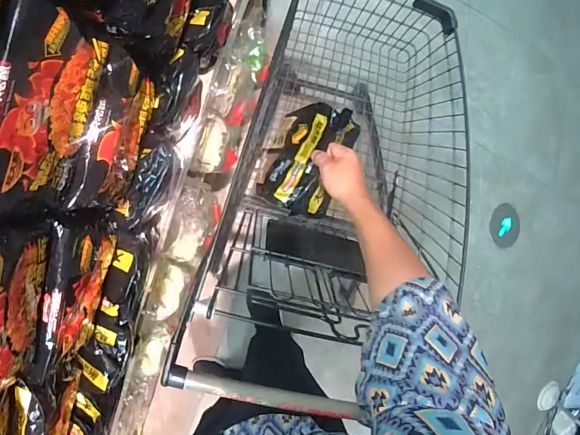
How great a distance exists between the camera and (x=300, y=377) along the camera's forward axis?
80.4 cm

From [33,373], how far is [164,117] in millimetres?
351

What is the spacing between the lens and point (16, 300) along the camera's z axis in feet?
0.925

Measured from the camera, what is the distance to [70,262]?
0.355 metres

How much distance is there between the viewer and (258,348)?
3.025 feet

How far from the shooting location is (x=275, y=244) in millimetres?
859

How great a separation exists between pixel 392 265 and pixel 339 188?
0.157 meters

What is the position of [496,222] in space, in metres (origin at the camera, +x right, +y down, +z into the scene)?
(0.849, -0.007, 1.454)

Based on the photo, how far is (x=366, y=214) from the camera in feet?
1.827

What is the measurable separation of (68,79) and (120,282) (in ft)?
0.919

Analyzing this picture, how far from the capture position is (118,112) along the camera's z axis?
1.191 feet

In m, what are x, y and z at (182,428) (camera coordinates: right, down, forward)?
(-0.399, 0.839, 1.364)

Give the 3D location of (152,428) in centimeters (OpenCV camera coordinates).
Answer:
(-51.2, 82.3, 131.3)

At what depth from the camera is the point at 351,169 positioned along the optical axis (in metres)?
0.607

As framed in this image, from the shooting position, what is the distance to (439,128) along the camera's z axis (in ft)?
2.461
